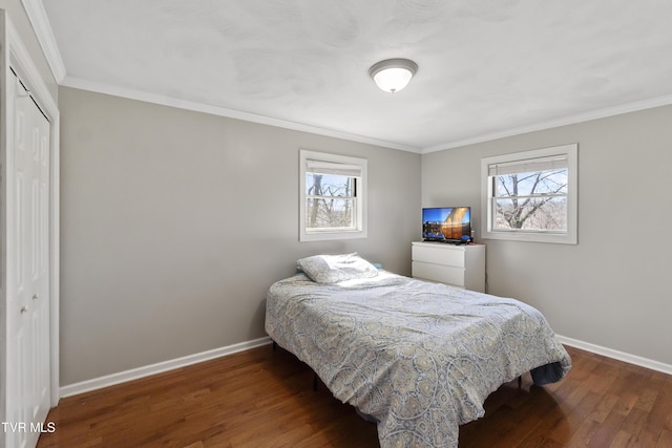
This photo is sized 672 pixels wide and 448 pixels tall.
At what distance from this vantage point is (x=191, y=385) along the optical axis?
2.54 metres

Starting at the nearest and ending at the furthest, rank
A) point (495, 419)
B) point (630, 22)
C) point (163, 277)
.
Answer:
point (630, 22)
point (495, 419)
point (163, 277)

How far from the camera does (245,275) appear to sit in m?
3.21

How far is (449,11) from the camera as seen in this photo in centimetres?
161

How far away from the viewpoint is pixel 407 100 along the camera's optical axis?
112 inches

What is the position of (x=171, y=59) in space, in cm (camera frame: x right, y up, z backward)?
(-113, 113, -211)

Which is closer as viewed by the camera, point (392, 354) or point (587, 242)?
point (392, 354)

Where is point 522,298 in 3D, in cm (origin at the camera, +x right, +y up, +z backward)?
(225, -90, -372)

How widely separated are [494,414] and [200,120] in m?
3.43

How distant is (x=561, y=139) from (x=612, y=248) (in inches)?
49.0

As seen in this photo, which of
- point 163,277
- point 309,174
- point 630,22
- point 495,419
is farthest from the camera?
point 309,174

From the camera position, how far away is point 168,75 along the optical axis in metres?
2.34

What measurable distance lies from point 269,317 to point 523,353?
2.18 metres

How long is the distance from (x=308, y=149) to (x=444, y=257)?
2.20 m

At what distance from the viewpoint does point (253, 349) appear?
323 cm

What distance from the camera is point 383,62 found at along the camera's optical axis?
2109 millimetres

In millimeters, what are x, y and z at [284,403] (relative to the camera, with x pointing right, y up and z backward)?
(-388, -1341, -2299)

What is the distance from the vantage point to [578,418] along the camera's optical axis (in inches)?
82.7

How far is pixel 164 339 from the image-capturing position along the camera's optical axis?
279cm

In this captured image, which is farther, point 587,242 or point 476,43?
point 587,242

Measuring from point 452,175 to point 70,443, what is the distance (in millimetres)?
4643

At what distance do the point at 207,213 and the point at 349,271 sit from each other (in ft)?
5.14

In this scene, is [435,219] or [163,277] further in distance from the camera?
[435,219]
